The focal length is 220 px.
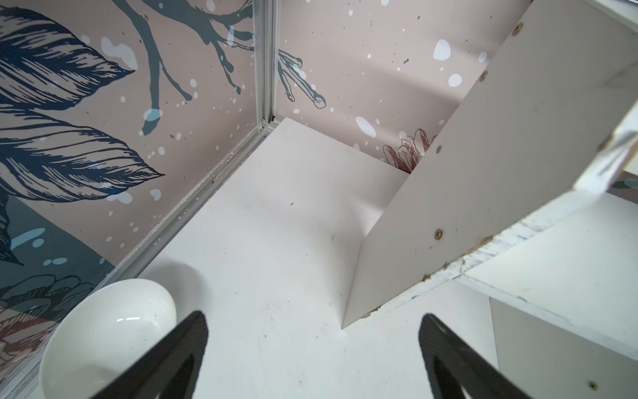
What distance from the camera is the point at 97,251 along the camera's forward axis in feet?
1.090

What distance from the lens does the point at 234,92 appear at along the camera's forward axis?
490mm

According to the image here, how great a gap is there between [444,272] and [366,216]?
1.027 feet

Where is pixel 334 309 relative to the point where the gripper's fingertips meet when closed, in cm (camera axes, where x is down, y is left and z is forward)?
(11.5, -3.0, 25.2)

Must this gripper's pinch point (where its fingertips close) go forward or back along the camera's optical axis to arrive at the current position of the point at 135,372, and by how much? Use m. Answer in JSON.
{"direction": "back", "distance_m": 0.032}

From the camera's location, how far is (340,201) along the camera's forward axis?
1.541ft

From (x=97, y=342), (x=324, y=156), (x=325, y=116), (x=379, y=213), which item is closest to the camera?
(x=97, y=342)

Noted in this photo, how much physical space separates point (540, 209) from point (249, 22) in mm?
531

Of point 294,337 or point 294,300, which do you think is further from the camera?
point 294,300

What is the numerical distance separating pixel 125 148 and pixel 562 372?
61.7 centimetres

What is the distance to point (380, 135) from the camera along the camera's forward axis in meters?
0.560

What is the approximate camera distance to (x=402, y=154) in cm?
56.9

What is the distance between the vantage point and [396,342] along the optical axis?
13.19 inches

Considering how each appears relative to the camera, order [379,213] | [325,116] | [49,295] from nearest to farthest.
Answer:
1. [49,295]
2. [379,213]
3. [325,116]

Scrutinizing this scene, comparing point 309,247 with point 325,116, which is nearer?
point 309,247

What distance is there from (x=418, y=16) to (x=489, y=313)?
1.643 ft

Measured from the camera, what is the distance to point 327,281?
1.216ft

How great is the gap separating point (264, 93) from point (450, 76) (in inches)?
16.38

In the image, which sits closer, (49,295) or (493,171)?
(493,171)

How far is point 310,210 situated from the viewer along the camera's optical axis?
0.444 metres

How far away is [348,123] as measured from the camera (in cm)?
57.1

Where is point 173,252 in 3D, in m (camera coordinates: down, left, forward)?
(0.085, 0.224, 0.355)

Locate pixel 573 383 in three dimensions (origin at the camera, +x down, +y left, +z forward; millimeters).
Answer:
(199, -292, 252)

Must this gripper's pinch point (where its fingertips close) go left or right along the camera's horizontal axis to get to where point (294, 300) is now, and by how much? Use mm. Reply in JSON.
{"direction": "left", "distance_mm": 32}

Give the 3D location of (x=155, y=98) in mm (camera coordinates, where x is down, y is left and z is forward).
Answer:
(-132, 233, 327)

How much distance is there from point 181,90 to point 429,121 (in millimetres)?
492

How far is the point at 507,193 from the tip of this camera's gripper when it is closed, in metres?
0.113
